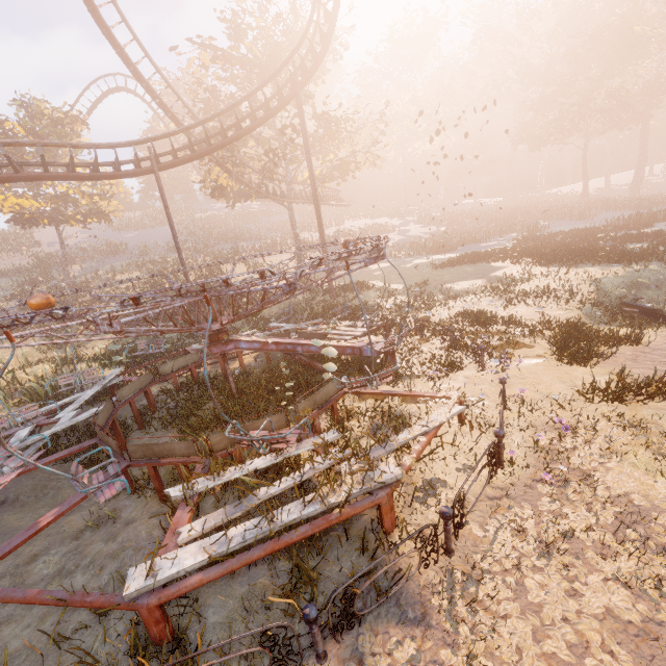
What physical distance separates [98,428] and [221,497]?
13.3 ft

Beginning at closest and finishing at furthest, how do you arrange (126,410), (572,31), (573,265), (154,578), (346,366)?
(154,578) → (346,366) → (126,410) → (573,265) → (572,31)

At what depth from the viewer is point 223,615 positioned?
4.25m

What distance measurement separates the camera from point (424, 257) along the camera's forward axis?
1212 inches

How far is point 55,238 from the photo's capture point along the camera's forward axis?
169 feet

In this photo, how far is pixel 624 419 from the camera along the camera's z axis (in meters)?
6.37

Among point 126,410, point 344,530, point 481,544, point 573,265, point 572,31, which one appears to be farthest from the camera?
point 572,31

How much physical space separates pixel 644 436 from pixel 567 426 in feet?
4.12

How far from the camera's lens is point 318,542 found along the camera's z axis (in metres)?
4.95

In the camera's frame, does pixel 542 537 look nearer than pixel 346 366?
Yes

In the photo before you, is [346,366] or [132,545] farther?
[346,366]

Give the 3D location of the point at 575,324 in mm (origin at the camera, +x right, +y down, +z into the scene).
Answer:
(8095, -295, 11094)

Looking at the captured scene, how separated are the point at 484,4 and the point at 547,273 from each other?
64.9 metres

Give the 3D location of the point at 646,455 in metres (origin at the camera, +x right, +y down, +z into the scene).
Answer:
(5.21, 2.03, 5.53)

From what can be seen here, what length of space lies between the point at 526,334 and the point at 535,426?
5.55m

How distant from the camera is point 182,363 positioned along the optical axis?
38.9ft

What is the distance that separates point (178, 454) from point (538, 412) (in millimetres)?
7434

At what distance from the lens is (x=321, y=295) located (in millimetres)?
21094

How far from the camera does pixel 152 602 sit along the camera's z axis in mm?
3873

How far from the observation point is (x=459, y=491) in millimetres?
4555

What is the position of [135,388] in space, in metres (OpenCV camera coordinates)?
(-6.09, 1.72, 10.29)

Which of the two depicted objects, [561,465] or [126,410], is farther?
[126,410]

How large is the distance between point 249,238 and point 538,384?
4524cm
